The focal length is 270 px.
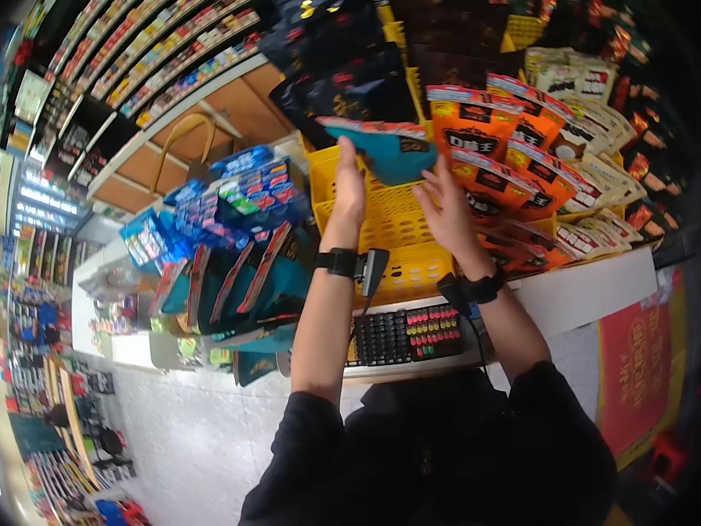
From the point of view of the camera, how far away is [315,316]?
34.9 centimetres

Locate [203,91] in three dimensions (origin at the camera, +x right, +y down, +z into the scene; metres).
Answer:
(-0.916, -1.098, 1.260)

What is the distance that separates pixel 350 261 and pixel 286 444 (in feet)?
0.825

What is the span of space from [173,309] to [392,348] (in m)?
0.498

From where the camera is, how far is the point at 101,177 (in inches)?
62.66

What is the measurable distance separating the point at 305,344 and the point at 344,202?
197 mm

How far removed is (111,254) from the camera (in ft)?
4.017

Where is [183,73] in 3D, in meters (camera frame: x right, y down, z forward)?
(-1.027, -1.203, 1.132)

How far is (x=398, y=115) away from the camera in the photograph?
50.7cm

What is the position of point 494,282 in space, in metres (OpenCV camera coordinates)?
(0.196, 0.027, 0.328)

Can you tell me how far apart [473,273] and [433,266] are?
0.329m

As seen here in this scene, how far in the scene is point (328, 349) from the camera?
0.342m

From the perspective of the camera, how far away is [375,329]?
1.821 feet

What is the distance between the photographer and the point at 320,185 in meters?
0.543

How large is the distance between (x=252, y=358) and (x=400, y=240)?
471 mm

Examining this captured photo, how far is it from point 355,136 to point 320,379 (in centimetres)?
35.0

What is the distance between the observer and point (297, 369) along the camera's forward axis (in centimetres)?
33.5

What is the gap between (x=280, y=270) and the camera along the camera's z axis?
0.433 meters
